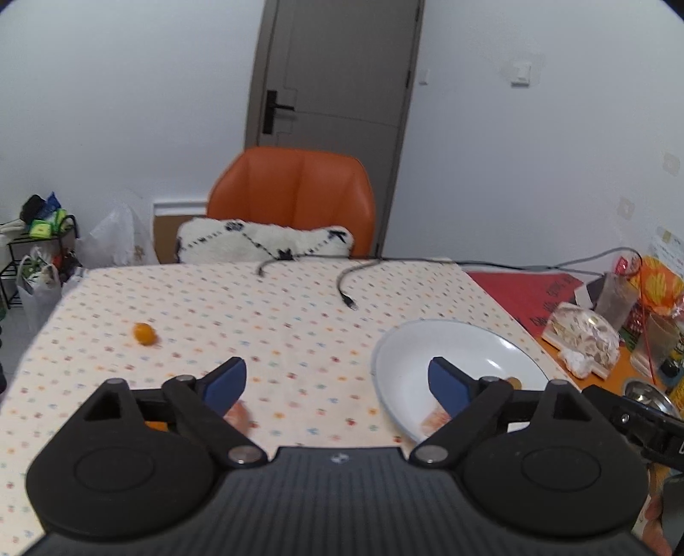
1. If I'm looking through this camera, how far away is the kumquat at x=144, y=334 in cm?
About 30.7 centimetres
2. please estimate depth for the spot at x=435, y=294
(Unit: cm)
About 51.6 centimetres
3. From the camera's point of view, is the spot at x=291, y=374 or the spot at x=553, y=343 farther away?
The spot at x=553, y=343
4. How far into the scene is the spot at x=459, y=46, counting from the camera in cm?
About 111.7 centimetres
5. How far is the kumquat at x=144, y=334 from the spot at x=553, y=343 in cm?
About 57.0 centimetres
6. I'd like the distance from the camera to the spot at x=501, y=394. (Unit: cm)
About 8.5 centimetres
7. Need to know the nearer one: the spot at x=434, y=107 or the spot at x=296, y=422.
The spot at x=296, y=422
